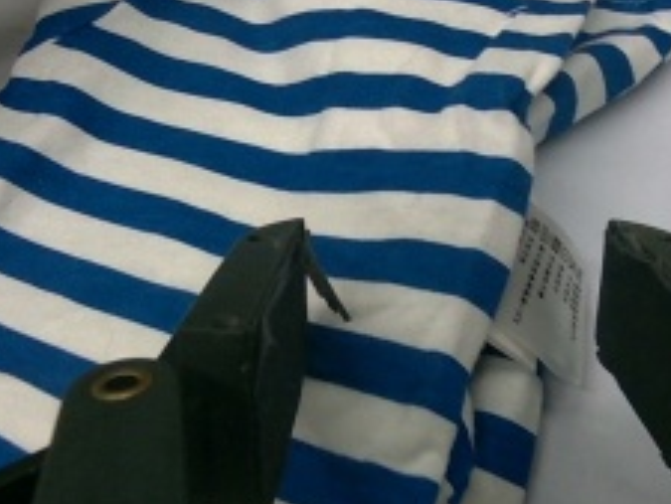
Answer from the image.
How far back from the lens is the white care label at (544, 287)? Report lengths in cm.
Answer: About 11.6 cm.
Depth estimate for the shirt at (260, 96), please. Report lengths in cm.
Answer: 15.0 cm.
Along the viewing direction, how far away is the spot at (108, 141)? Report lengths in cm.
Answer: Around 15.8 cm.
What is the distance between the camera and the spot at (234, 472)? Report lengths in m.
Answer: Roughly 0.070 m from the viewpoint.
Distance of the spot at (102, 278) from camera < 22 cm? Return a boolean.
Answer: true
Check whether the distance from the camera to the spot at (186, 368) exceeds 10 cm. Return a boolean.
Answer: false
